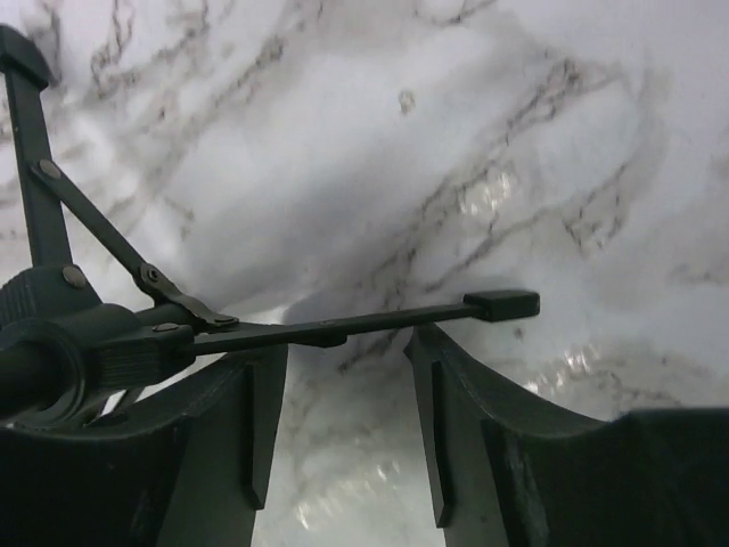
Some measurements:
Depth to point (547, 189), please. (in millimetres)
About 144 millimetres
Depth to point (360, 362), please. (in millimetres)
About 156 millimetres
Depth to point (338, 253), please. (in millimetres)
About 154 millimetres
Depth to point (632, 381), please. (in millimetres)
About 147 millimetres
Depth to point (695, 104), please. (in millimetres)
About 137 millimetres
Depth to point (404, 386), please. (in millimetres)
About 156 millimetres
